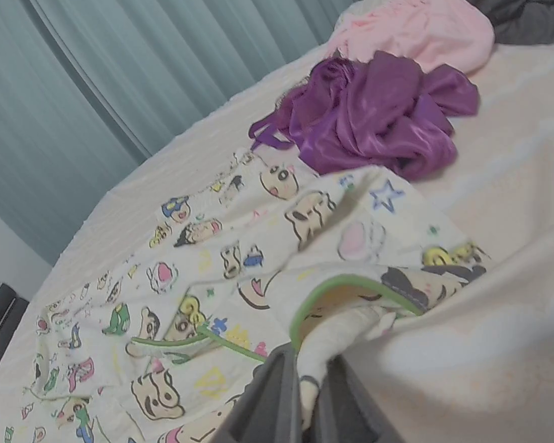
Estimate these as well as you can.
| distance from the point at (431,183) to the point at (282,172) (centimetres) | 12.7 |
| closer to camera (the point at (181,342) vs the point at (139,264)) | point at (181,342) |
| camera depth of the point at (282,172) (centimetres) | 23.3 |
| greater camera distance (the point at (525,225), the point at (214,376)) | point at (214,376) |
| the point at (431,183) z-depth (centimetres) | 16.2 |
